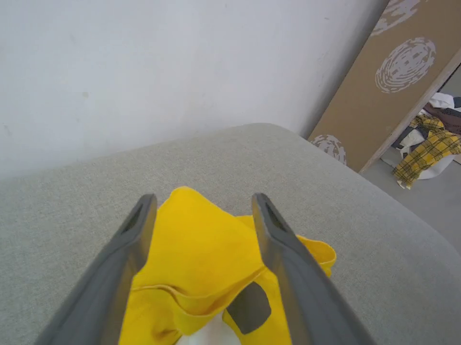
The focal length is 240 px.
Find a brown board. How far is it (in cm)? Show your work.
Location: (401, 77)
Opposite edges: (366, 43), (428, 89)
Apparent size = sqrt((428 - 366)^2 + (89 - 43)^2) = 77 px
Actual size ≈ 23.6 cm
Distance from the camera = focal length * actual size / apparent size = 240 * 23.6 / 77 = 73.6 cm
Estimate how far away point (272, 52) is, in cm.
55.2
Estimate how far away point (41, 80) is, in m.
0.343
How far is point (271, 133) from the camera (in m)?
0.537
